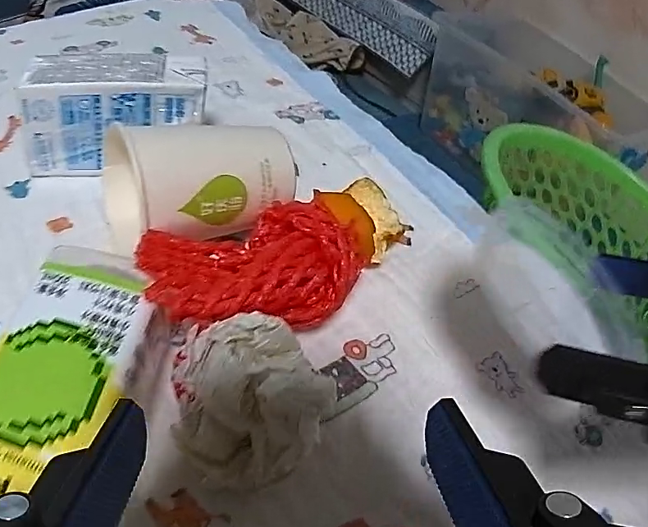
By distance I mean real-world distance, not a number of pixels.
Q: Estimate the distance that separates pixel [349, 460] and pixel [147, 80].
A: 21.3 cm.
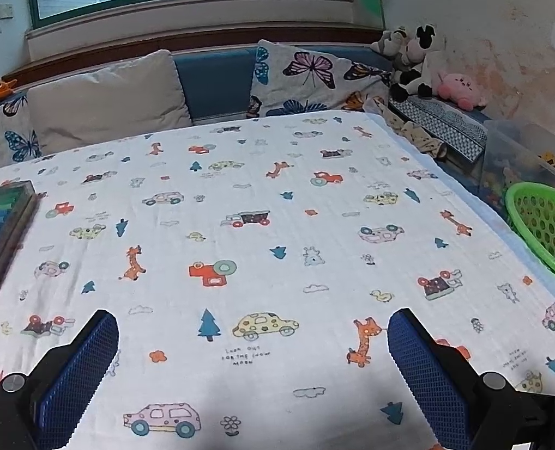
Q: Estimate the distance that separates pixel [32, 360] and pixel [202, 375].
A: 15.4 cm.
